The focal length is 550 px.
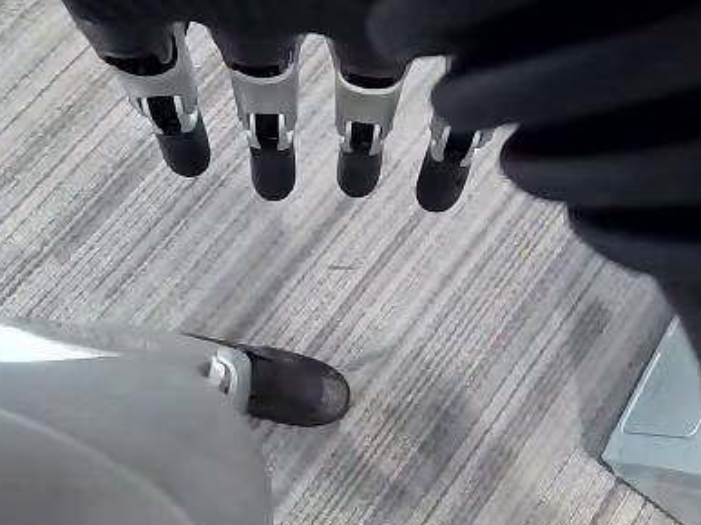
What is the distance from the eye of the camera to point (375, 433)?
0.561 m

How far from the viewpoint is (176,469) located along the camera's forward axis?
178mm

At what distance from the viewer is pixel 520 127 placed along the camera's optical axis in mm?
62

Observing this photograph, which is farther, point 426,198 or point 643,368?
point 643,368

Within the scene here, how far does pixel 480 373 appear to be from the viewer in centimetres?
58.3

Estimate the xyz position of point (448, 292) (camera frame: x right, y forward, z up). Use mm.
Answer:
(109, 596, -33)

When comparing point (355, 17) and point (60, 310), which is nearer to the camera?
point (355, 17)

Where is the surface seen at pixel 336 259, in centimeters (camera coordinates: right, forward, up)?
(-1.4, 59.2, 0.3)

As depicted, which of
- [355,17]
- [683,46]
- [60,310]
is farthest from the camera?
[60,310]

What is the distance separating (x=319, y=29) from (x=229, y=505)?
0.553 ft

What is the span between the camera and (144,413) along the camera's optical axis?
0.648 ft

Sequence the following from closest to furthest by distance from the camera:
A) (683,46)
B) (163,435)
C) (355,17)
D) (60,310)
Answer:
(683,46) → (355,17) → (163,435) → (60,310)

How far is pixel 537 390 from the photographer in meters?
0.585

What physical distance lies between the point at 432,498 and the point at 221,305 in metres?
0.292

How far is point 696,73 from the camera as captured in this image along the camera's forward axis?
0.146ft

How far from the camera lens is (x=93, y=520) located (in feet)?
0.459

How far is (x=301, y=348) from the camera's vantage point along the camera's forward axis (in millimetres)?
570

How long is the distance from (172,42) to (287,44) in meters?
0.020

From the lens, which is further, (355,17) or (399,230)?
(399,230)

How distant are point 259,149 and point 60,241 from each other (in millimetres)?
477

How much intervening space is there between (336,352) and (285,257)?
0.113 m

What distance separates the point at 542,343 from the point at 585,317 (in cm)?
6.1

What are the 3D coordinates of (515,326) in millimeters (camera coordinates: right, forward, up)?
(183, 596, -71)
